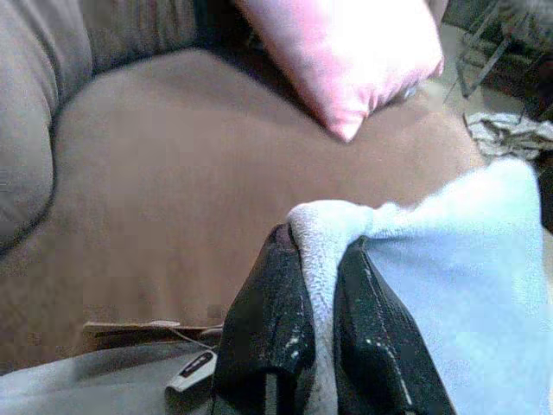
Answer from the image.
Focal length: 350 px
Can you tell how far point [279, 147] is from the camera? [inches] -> 13.5
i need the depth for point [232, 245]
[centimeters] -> 26.7
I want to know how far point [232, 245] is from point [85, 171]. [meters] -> 0.142
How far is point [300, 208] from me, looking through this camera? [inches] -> 3.4
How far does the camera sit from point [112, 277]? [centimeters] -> 24.1
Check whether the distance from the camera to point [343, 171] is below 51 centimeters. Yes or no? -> yes
